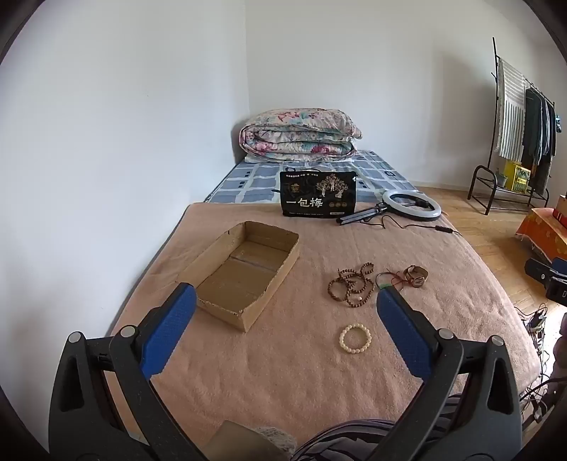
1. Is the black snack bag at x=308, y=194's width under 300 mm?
Yes
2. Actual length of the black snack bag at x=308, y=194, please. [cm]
About 23.6 cm
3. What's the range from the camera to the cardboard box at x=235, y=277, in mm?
About 474 mm
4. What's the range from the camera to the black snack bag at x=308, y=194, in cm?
About 67.2 cm
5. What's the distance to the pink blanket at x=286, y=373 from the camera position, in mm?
About 291 mm
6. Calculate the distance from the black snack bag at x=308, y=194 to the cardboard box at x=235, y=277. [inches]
About 13.5 in
